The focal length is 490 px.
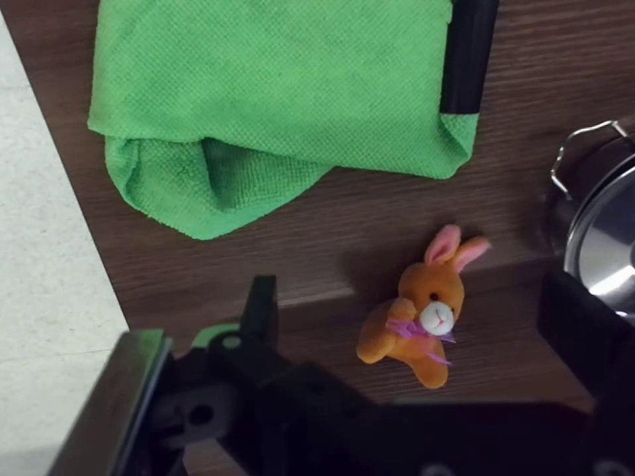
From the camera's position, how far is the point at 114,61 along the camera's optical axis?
0.207 metres

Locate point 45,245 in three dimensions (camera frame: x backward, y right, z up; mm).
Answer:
(-1035, -569, -16)

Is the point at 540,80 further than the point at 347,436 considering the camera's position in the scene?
Yes

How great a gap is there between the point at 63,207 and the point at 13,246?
0.150m

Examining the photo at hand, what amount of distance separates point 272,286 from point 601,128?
198 millimetres

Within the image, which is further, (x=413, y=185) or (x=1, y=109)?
(x=1, y=109)

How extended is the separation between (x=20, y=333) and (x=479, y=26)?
4.040ft

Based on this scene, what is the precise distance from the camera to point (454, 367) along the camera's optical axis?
1.023ft

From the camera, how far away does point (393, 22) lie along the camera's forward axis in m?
0.212

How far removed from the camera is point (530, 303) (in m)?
0.291

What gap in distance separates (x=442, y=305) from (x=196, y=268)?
0.136 m

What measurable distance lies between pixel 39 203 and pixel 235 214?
0.915 metres

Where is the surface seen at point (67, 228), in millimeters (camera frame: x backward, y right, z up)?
(-1019, -517, 20)

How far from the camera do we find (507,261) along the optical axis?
27.8 centimetres

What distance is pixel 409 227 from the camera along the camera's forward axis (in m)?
0.267

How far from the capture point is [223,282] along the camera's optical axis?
0.918 ft

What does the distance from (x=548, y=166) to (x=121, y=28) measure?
21.4 cm

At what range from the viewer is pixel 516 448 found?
8.2 cm

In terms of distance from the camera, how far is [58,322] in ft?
3.689

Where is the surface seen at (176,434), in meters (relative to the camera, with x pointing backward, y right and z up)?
(-0.112, -0.032, -0.045)

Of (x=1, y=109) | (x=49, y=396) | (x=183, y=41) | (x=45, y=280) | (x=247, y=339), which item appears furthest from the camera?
(x=49, y=396)

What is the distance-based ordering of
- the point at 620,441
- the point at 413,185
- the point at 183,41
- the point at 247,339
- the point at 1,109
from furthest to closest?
the point at 1,109
the point at 413,185
the point at 183,41
the point at 247,339
the point at 620,441

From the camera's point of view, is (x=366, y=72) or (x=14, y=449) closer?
(x=366, y=72)
